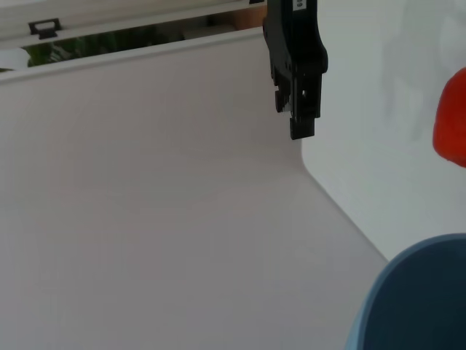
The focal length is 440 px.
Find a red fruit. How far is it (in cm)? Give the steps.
Position in the image: (450, 122)
Edge pixels: (449, 80), (449, 160)
Apparent size = 160 - 80 = 80 px
Real size ≈ 6.2 cm
Depth = focal length · real size / apparent size = 440 · 6.2 / 80 = 34.1 cm
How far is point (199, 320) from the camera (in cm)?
49.6
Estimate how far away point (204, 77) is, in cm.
106.0
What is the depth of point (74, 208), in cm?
67.2
